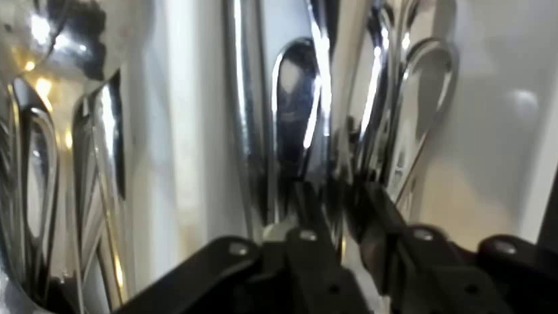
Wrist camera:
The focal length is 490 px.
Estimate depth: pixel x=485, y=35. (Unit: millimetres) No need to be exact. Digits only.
154
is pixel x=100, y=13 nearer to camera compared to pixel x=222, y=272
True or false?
false
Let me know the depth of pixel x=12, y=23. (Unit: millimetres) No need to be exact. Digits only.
139
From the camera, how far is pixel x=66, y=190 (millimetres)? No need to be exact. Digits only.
162
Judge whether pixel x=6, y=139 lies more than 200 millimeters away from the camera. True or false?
false
